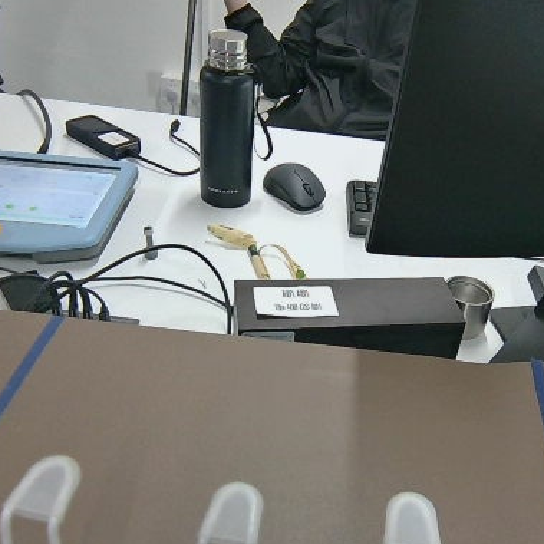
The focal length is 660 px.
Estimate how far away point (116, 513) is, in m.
0.406
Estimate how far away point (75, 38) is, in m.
2.248
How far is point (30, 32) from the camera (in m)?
2.234
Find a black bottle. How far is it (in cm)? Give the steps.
Position in the image: (227, 76)
Opposite edges: (226, 30), (226, 207)
Size in pixels = 207 − 30 = 177 px
True size ≈ 22.8 cm
Depth = focal length × true size ÷ size in pixels = 660 × 22.8 ÷ 177 = 85.0 cm
